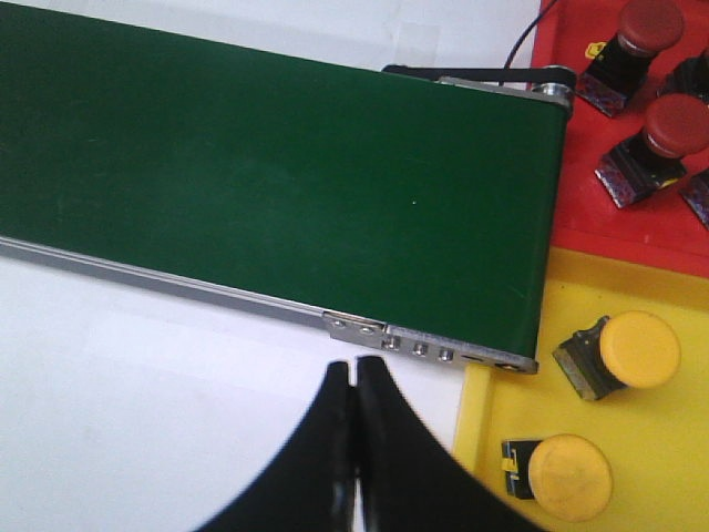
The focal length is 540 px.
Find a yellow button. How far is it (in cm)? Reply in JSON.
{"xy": [638, 344], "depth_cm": 27.0}
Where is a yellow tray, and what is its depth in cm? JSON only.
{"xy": [650, 432], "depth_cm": 32.7}
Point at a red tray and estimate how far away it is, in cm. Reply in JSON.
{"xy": [656, 232], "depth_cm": 36.3}
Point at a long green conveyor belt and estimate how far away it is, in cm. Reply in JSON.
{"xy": [352, 194], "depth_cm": 30.7}
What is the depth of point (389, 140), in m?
0.316
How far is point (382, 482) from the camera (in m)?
0.071
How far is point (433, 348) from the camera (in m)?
0.285
